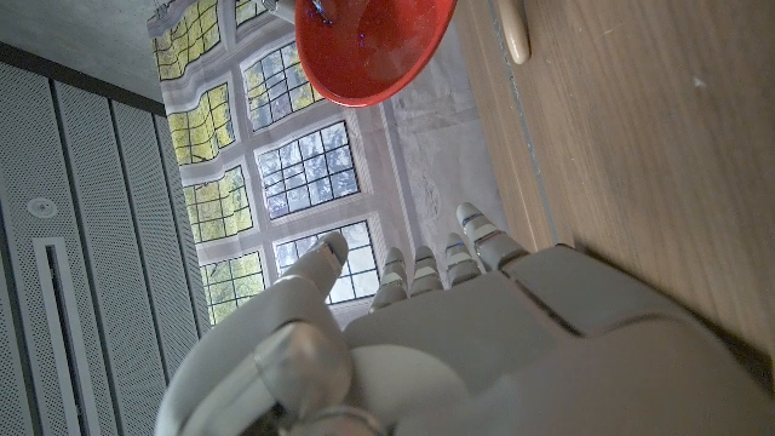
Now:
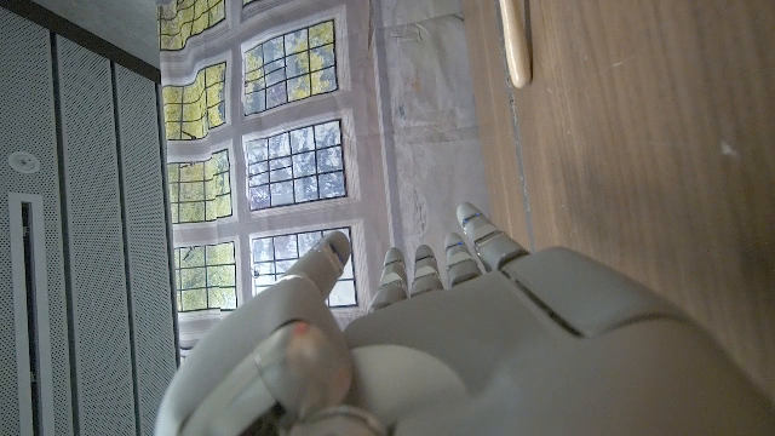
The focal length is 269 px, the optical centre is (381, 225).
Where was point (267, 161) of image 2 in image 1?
[280, 171]
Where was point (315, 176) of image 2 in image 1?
[327, 177]
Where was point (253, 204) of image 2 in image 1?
[272, 212]
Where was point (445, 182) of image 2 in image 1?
[451, 164]
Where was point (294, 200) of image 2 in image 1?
[311, 203]
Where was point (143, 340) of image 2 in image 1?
[175, 363]
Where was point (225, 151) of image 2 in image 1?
[239, 168]
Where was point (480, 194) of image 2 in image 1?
[486, 171]
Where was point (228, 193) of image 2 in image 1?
[246, 206]
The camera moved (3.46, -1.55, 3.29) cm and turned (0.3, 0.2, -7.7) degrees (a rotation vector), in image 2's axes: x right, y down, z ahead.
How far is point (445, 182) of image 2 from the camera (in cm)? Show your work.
In image 1: (451, 164)
Lens distortion: small
Corrected for the turn = (451, 164) rotated by (-0.3, -0.2, 7.7) degrees = (457, 175)
Disparity in x = 457 − 445 = 12 px
Pixels from centre = 457 − 381 = 76 px
Depth = (focal length × move right − pixels from centre × move ahead) / disparity = (269 × 3.46 − 76 × 3.29) / 12 = (930.74 − 250.04) / 12 = 680.7 / 12 = 56.7 cm
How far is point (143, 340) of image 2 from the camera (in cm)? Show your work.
In image 1: (175, 363)
Lens distortion: small, but non-square pixels can throw off triangulation
Depth by eye ≈ 119.4 cm
